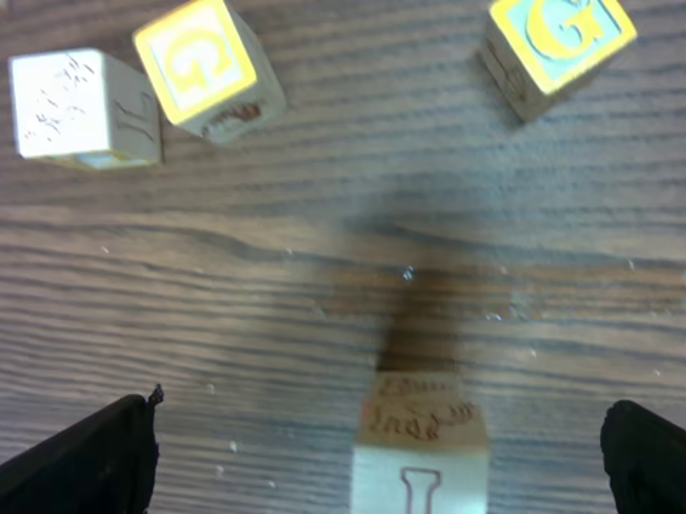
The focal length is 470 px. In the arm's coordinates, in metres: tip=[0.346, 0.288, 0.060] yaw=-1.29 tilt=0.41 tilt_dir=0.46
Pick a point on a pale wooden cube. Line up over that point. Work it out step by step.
Pale wooden cube: pixel (420, 451)
Going straight down, the gripper lands at: (404, 349)
Offset right in the image ≈ 0.007 m
Offset up in the image ≈ -0.006 m
Image right, in the arm's axes = (cos(yaw), sin(yaw)) = (cos(-1.29), sin(-1.29)) = (0.277, -0.961)
Image up, in the arm's axes = (-sin(yaw), cos(yaw)) = (0.961, 0.277)
Move = offset right * image right + offset up * image up = 0.007 * (0.277, -0.961) + (-0.006) * (0.961, 0.277) = (-0.004, -0.008) m
Target = tip + move = (0.346, 0.288) + (-0.004, -0.008) = (0.342, 0.280) m
Distance to move = sqrt((-0.004)^2 + (-0.008)^2) = 0.009 m
Lined up before the move (within 0.02 m)? 0.009 < 0.02, so yes
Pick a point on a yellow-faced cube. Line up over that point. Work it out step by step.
Yellow-faced cube: pixel (555, 37)
Going straight down, the gripper lands at: (404, 349)
Offset right in the image ≈ 0.041 m
Offset up in the image ≈ 0.093 m
Image right, in the arm's axes = (cos(yaw), sin(yaw)) = (cos(-1.29), sin(-1.29)) = (0.277, -0.961)
Image up, in the arm's axes = (-sin(yaw), cos(yaw)) = (0.961, 0.277)
Move = offset right * image right + offset up * image up = 0.041 * (0.277, -0.961) + 0.093 * (0.961, 0.277) = (0.101, -0.014) m
Target = tip + move = (0.346, 0.288) + (0.101, -0.014) = (0.447, 0.274) m
Distance to move = sqrt(0.101^2 + (-0.014)^2) = 0.102 m
Lined up before the move (within 0.02 m)? 0.102 >= 0.02, so no
